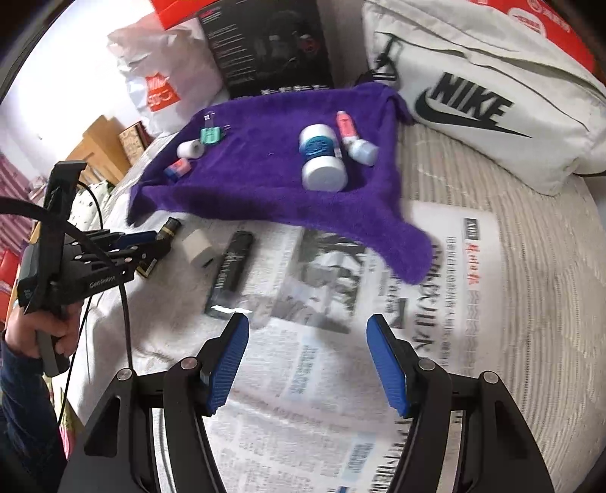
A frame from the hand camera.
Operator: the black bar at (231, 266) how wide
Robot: 2.3cm
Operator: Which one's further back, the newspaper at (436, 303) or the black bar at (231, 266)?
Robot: The black bar
